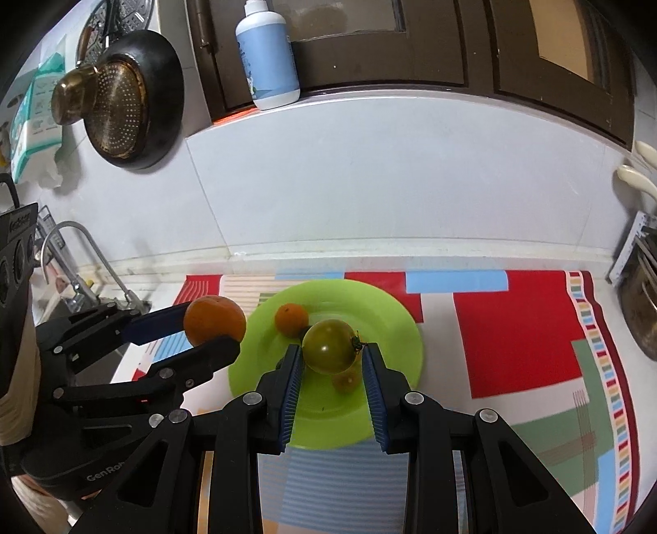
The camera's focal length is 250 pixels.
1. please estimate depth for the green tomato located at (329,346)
Maybe 0.112 meters.
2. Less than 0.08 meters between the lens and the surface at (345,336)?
nope
